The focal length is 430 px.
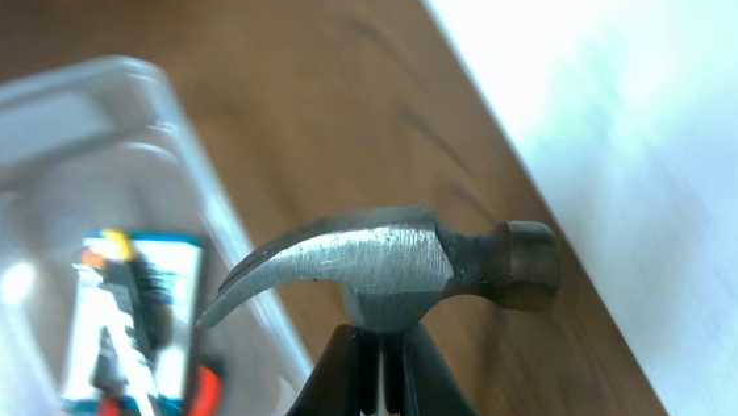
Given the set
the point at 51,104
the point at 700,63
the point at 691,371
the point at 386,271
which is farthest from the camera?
the point at 691,371

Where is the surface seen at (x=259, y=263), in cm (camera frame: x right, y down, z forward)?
(-2.3, 1.2, 9.0)

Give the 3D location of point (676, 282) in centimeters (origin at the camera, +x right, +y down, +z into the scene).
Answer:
(26.8, 6.5, 36.7)

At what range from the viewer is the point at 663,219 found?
34.8 cm

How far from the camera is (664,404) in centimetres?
46.2

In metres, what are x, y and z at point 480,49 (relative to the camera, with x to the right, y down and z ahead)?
(0.117, -0.166, 0.443)

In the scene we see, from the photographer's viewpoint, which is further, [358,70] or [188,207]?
[358,70]

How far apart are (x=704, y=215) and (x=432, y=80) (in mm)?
286

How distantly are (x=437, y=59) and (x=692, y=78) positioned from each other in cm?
26.3

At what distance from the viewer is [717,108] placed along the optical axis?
0.902 ft

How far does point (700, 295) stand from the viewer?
35.2cm

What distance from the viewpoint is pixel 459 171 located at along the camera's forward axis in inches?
18.29

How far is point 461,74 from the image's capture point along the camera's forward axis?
490 millimetres

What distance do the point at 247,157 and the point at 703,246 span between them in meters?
0.394

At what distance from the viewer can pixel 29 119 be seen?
0.294 metres

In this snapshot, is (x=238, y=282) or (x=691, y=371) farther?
(x=691, y=371)

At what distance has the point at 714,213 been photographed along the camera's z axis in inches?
12.16

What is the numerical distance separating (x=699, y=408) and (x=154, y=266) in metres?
0.524

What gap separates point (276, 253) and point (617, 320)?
0.489m

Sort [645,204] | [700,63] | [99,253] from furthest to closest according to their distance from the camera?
[645,204]
[99,253]
[700,63]

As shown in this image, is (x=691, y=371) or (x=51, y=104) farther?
(x=691, y=371)

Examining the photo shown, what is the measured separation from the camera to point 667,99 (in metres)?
0.299

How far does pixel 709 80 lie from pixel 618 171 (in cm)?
10.6
